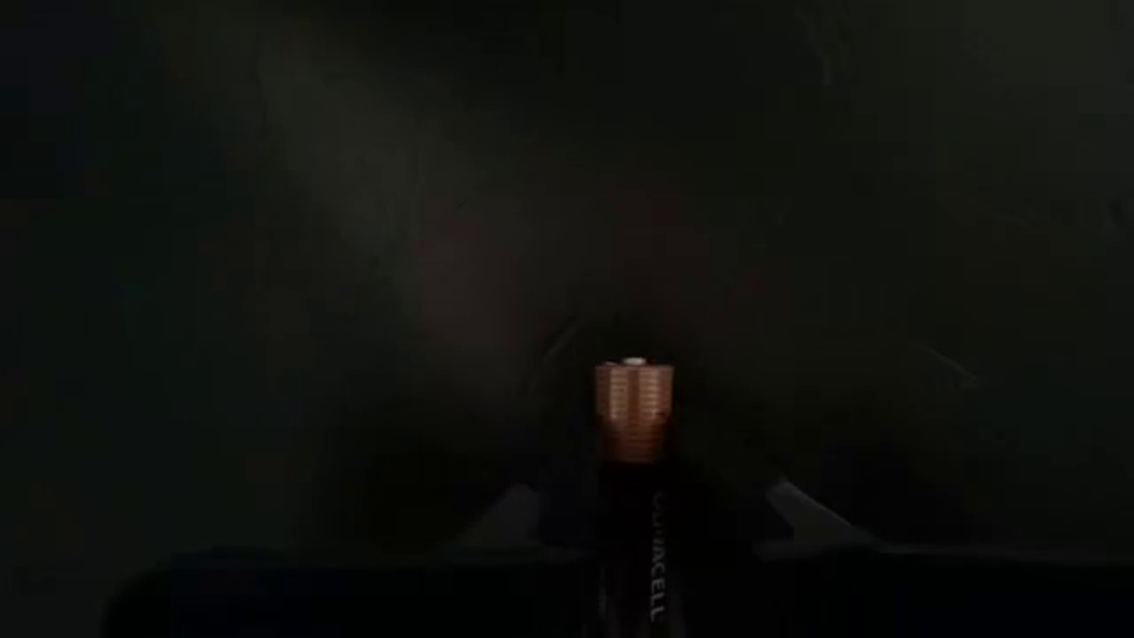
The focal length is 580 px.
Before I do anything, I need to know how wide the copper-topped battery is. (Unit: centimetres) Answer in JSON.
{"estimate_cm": 1.2}
